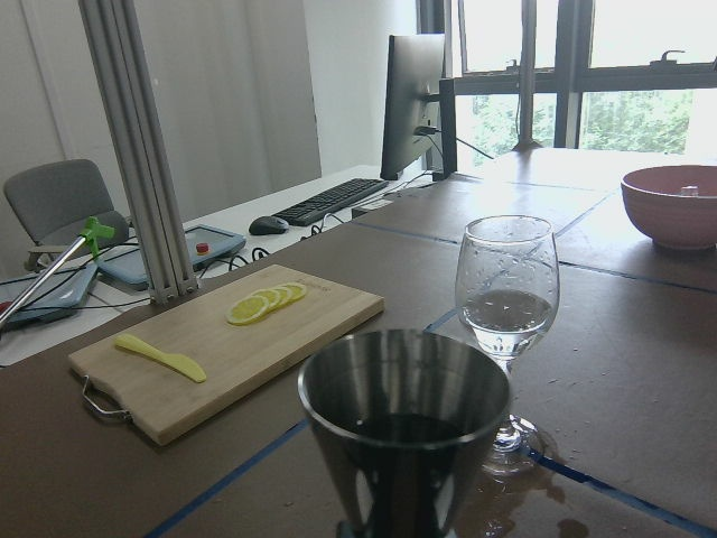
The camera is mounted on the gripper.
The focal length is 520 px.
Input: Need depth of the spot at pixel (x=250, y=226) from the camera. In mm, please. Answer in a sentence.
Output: The camera sees the spot at pixel (x=250, y=226) at a depth of 1393 mm.
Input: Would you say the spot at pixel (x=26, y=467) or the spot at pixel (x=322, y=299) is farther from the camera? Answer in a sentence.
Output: Of the spot at pixel (x=26, y=467) and the spot at pixel (x=322, y=299), the more distant from the viewpoint is the spot at pixel (x=322, y=299).
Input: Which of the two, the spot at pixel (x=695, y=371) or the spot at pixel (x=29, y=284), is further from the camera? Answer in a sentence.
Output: Given the spot at pixel (x=695, y=371) and the spot at pixel (x=29, y=284), the farther one from the lens is the spot at pixel (x=29, y=284).
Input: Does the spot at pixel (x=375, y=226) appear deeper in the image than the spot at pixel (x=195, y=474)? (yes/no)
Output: Yes
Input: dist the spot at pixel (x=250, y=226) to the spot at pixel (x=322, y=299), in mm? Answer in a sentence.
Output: The estimated distance from the spot at pixel (x=322, y=299) to the spot at pixel (x=250, y=226) is 735 mm.
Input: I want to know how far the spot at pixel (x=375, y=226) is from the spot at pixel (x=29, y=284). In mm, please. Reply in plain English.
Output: Straight-line distance, the spot at pixel (x=375, y=226) to the spot at pixel (x=29, y=284): 760 mm.
